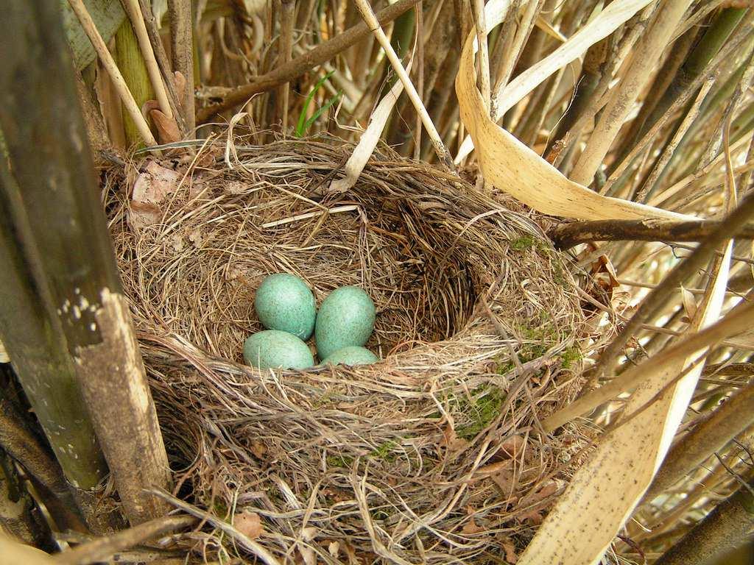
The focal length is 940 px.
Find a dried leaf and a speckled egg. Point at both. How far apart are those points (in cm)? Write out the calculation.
Dried leaf: at (369, 139), depth: about 32.0 cm
Speckled egg: at (277, 351), depth: about 31.5 cm
Offset across the image: about 7.8 cm
Depth offset = 32.0 - 31.5 = 0.5 cm
Distance = sqrt(offset across the image^2 + depth offset^2) = sqrt(7.8^2 + 0.5^2) = 7.8 cm
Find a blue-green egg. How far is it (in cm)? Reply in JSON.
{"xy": [344, 320], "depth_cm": 33.7}
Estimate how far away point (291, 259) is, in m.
0.368
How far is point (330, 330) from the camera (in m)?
0.339
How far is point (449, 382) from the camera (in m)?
0.268
